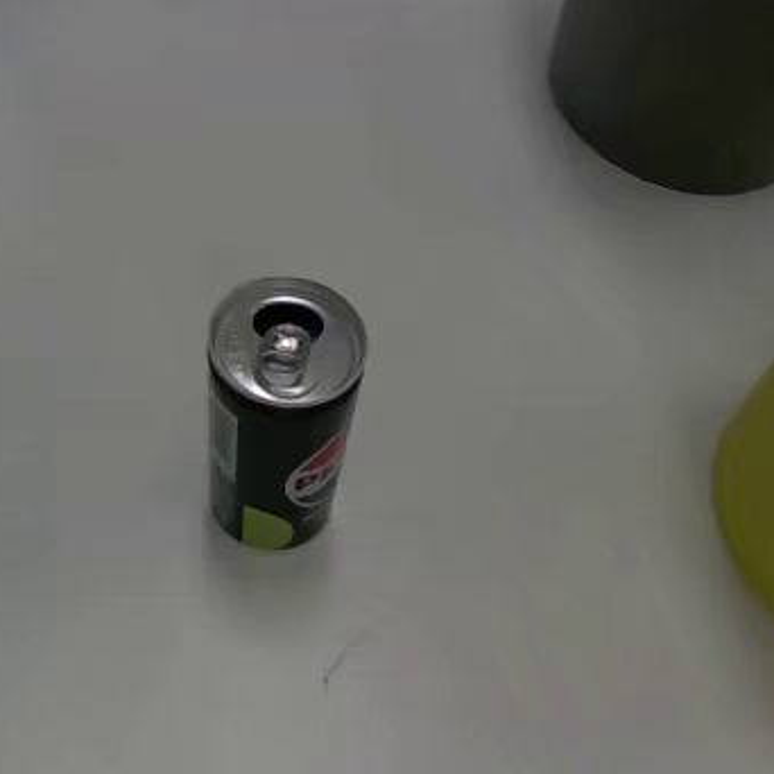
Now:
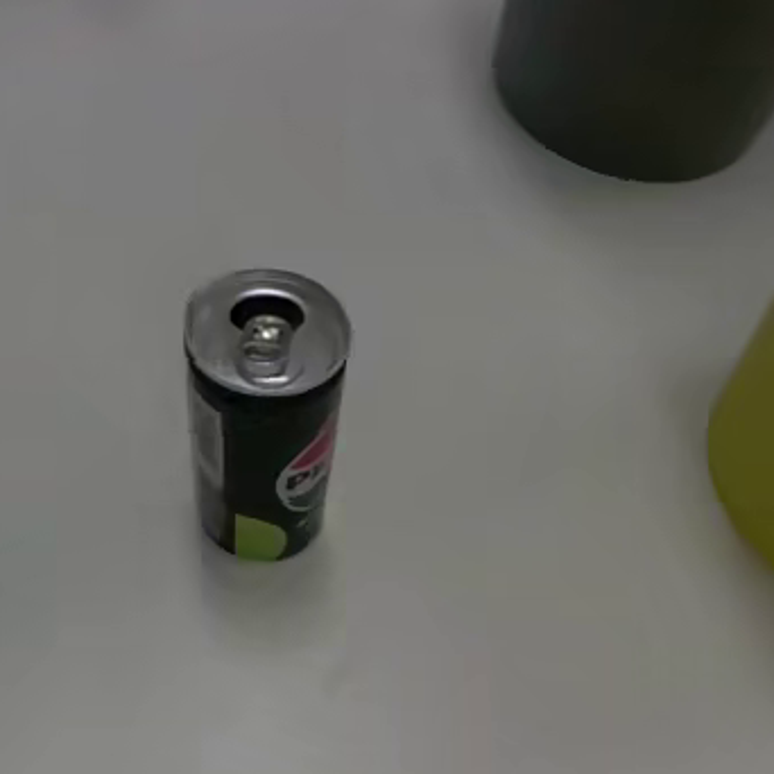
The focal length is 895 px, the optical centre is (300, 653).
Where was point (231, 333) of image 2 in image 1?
[253, 340]
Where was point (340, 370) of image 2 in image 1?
[355, 383]
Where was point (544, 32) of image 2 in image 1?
[599, 34]
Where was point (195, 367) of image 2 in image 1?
[216, 374]
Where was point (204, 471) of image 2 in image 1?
[218, 464]
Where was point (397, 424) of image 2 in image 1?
[413, 424]
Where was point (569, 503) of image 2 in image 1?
[573, 517]
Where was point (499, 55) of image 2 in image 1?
[554, 50]
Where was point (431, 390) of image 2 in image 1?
[450, 392]
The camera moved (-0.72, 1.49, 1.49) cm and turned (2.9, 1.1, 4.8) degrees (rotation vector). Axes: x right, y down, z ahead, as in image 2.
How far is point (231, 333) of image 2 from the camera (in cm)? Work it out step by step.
Match in image 1: (253, 340)
Lens distortion: small
Without the rotation = (253, 340) rotated by (-2.9, -1.1, -4.8) degrees = (213, 395)
Parallax in y = 395 - 333 = 62 px
Pixels from centre = 395 - 653 = -258 px
Depth = (focal length * move down - pixels from centre * move ahead) / parallax = (895 * 1.49 - (-258) * 1.49) / 62 = (1333.55 - (-384.42)) / 62 = 1717.97 / 62 = 27.7 cm
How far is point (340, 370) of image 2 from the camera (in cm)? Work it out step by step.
Match in image 1: (355, 383)
Lens distortion: small
Without the rotation = (355, 383) rotated by (-2.9, -1.1, -4.8) degrees = (317, 429)
Parallax in y = 429 - 370 = 59 px
Pixels from centre = 429 - 653 = -224 px
Depth = (focal length * move down - pixels from centre * move ahead) / parallax = (895 * 1.49 - (-224) * 1.49) / 59 = (1333.55 - (-333.76)) / 59 = 1667.31 / 59 = 28.3 cm
